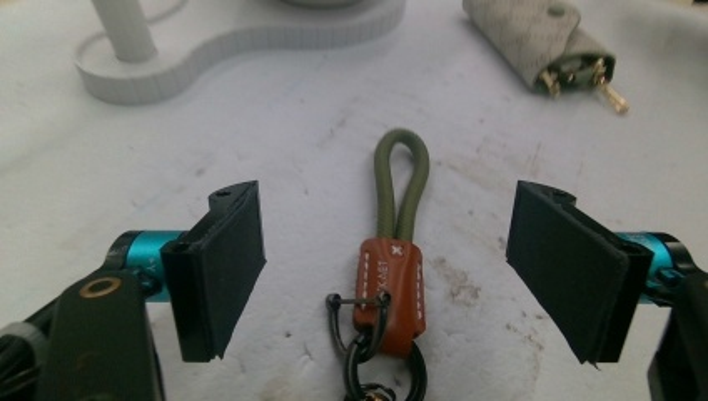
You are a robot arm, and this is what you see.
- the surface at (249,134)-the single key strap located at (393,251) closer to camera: The single key strap located at (393,251).
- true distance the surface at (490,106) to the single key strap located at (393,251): 132mm.
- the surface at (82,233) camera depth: 138mm.
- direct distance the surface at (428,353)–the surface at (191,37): 206mm.
